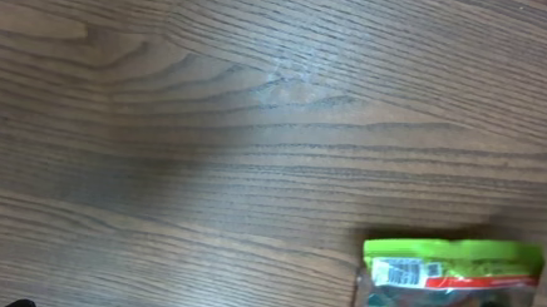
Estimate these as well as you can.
What's the 3D distance the spot at <399, 181> to the spot at <365, 302>, in cm? Leave out the unit.
10.3
How far is the spot at <399, 181> from where the picture was taken, in cm? Leave out the unit.
32.1
Camera distance of the spot at <433, 6>, in cm? Leave out the unit.
29.6
What's the distance from my viewpoint to the spot at <365, 302>, in cm? Leave out the unit.
33.1
From the camera, how far is the spot at <428, 49>, in cm? Leave out the unit.
30.2
Kindly provide the distance between the spot at <433, 6> and the spot at <373, 55>. Use cm. Leave out the unit.
5.3
what is distance between the spot at <428, 49> and the spot at <99, 186>
Use cm. Leave out the unit.
25.4
Give me the range from the camera to the spot at <99, 186>. Use cm. Leave out the unit.
28.3
